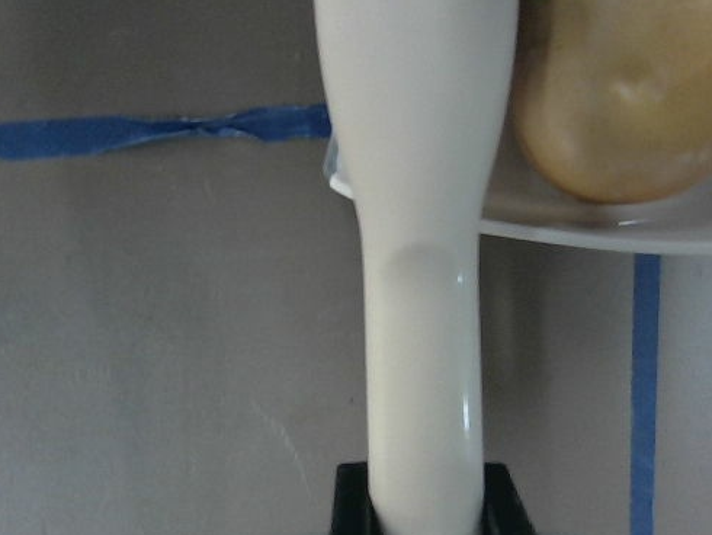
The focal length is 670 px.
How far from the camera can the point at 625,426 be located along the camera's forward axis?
0.239 meters

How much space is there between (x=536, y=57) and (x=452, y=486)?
9.5 centimetres

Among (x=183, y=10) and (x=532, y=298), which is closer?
(x=183, y=10)

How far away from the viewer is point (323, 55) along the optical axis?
0.433 ft

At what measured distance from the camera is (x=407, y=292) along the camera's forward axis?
0.132 m

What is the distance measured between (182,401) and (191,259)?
0.044m

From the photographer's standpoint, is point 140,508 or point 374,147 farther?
point 140,508

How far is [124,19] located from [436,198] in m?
0.109

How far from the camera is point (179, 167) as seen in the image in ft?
0.634

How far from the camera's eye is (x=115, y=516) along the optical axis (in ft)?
0.690

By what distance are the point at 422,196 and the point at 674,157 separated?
0.064m

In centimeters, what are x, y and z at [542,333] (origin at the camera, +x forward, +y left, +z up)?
(22.5, -6.3, -2.2)

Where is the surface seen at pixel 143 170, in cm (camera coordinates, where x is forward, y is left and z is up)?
(19.2, 6.0, 2.7)

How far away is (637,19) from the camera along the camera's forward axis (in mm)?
142

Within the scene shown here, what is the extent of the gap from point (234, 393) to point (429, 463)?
0.304ft

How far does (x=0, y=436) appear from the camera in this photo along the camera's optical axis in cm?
19.9

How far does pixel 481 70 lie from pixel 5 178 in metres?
0.133

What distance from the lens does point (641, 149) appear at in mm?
151

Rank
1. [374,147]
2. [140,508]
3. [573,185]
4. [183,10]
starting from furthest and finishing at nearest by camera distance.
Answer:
[140,508] → [183,10] → [573,185] → [374,147]

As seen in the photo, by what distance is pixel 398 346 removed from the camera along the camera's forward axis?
133 millimetres

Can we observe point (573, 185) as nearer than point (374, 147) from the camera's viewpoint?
No

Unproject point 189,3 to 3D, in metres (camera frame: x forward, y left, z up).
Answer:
(0.185, 0.045, 0.072)

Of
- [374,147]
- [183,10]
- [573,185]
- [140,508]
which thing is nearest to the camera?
[374,147]
